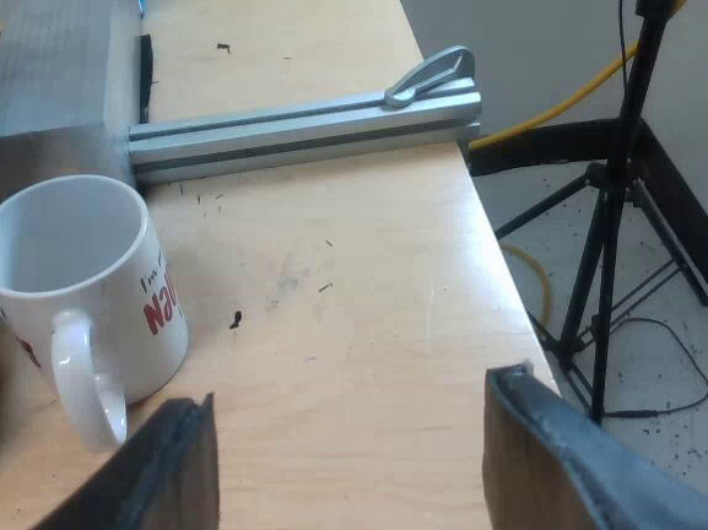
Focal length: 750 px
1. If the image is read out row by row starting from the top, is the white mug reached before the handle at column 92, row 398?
Yes
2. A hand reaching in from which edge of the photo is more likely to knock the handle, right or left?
Left
